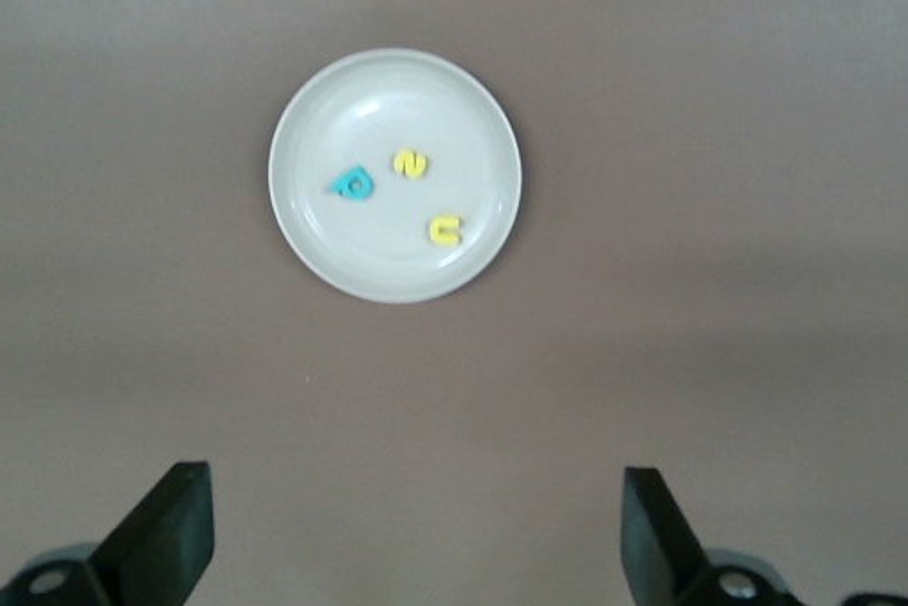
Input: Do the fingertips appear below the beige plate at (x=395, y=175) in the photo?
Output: yes
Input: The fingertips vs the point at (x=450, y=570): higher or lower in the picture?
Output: higher
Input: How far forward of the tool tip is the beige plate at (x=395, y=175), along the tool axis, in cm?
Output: 41.5 cm
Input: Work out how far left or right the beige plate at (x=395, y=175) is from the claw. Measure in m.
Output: left: 0.045 m
